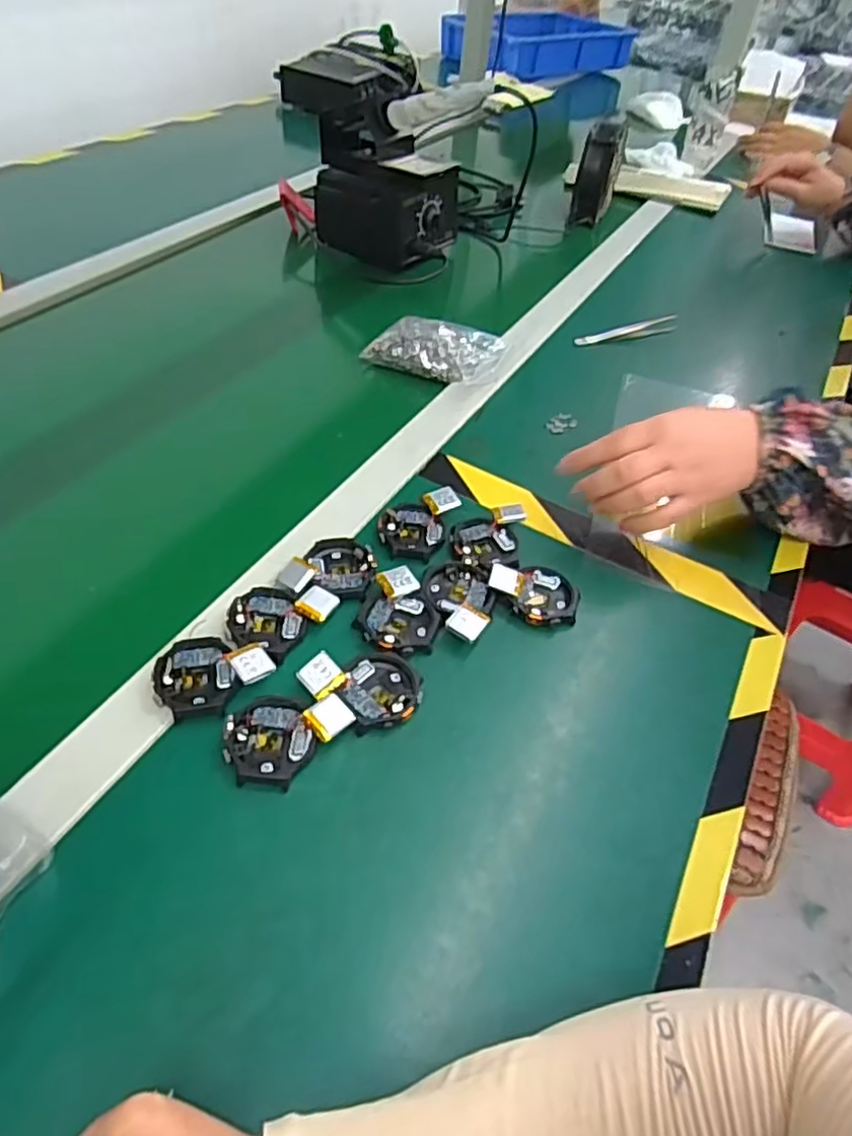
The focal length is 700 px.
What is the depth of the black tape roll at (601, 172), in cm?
99.4
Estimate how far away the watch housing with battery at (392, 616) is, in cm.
45.1
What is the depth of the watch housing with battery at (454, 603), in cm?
46.4
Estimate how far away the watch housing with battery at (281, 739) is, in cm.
38.2
